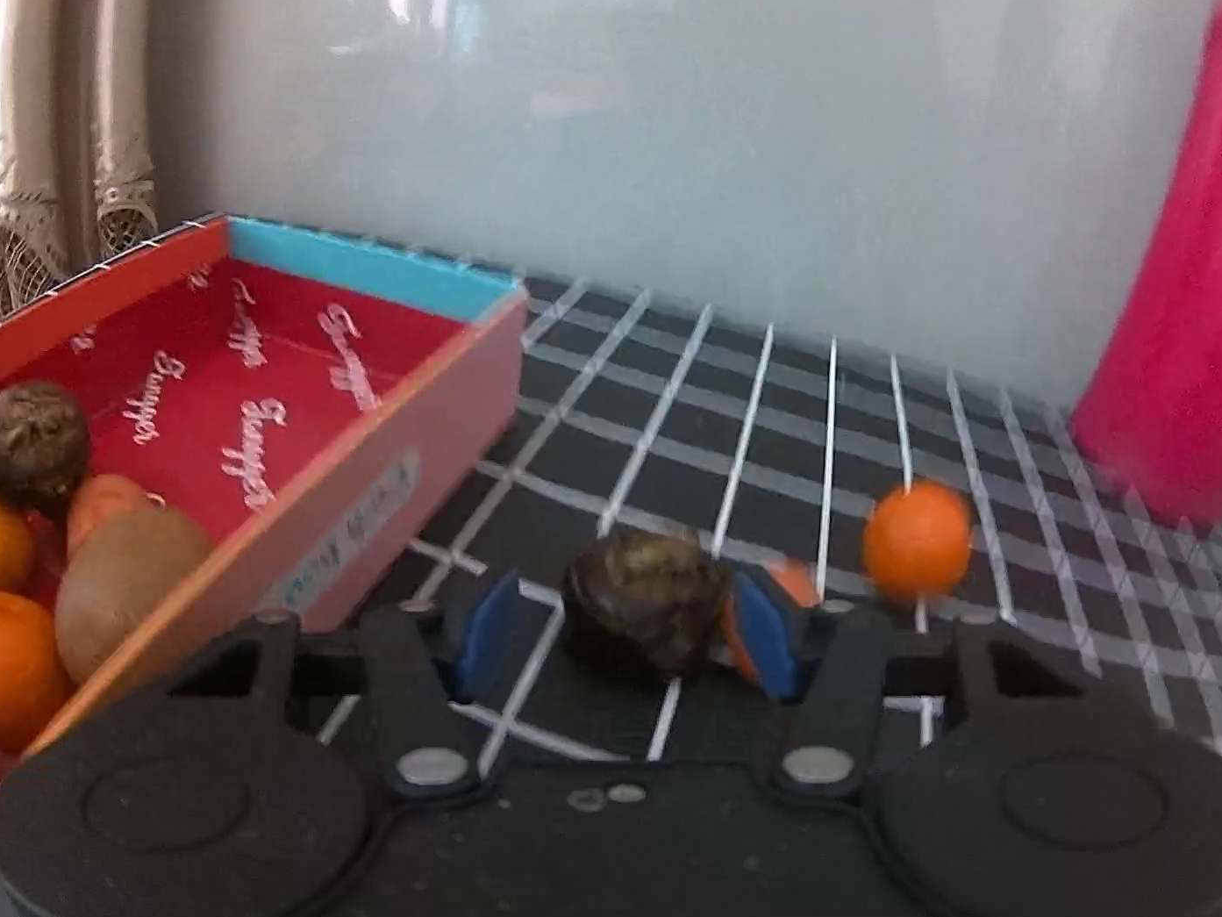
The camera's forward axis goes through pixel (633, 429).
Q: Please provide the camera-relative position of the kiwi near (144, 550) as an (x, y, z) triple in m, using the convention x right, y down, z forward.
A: -0.114, 0.030, 0.121
